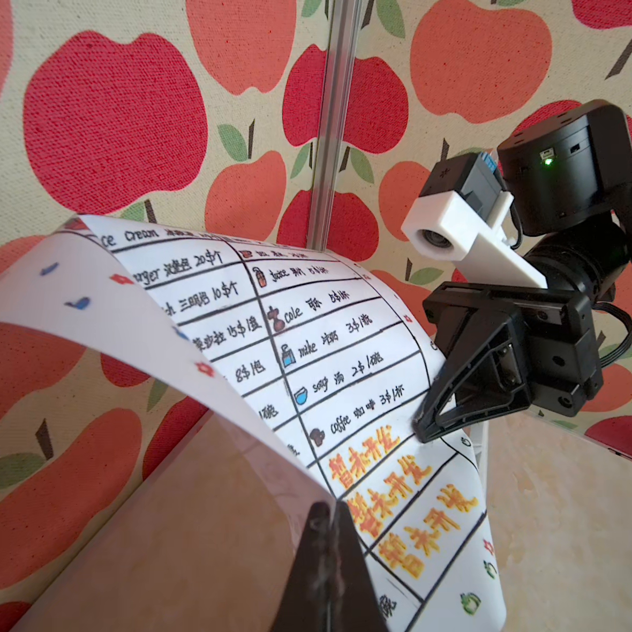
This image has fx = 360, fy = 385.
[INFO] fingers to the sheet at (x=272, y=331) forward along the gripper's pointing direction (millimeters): 74
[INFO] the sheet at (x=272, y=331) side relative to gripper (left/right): left
